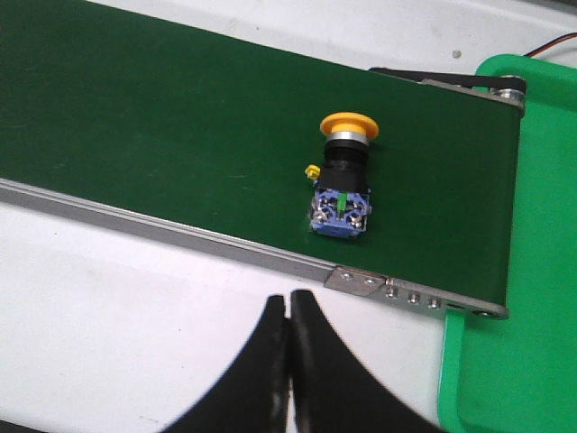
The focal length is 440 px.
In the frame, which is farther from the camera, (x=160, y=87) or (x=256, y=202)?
(x=160, y=87)

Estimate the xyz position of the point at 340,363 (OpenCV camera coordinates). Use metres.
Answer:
(0.010, 0.028, 0.078)

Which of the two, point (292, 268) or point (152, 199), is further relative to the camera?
point (292, 268)

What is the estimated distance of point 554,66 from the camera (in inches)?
15.41

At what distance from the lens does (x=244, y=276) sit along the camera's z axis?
350 mm

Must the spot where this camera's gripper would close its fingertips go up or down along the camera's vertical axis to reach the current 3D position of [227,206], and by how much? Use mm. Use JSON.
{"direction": "up", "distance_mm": 32}

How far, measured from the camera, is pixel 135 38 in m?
0.328

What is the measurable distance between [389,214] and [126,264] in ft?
0.667

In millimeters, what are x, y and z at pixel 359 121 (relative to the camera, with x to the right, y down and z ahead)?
(47, -54, 282)

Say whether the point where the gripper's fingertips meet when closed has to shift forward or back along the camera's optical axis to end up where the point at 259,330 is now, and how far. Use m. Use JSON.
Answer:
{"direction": "back", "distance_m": 0.025}

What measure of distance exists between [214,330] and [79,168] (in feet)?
0.492

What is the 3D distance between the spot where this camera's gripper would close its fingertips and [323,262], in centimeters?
17.4

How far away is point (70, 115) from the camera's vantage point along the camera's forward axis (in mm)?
307

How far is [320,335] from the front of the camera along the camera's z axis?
0.291ft

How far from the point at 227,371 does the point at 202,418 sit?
14 mm

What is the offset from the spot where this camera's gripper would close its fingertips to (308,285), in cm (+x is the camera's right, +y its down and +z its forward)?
(1.5, 3.1, 23.6)

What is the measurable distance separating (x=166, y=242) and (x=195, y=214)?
76 mm

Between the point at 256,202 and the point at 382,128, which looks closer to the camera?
the point at 256,202

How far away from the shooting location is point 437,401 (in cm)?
30.2

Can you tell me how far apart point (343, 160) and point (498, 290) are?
0.129 meters

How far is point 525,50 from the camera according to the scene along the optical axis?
435 millimetres

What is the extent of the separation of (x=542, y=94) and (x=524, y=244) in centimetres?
14.1

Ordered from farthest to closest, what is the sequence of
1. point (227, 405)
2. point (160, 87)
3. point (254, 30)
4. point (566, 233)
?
1. point (254, 30)
2. point (566, 233)
3. point (160, 87)
4. point (227, 405)

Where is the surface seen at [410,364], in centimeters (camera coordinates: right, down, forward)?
(9.4, 11.9, 33.6)

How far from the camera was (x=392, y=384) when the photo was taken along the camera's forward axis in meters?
0.330

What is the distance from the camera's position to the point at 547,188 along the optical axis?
0.388 m

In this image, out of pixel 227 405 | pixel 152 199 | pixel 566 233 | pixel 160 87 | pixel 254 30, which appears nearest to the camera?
pixel 227 405
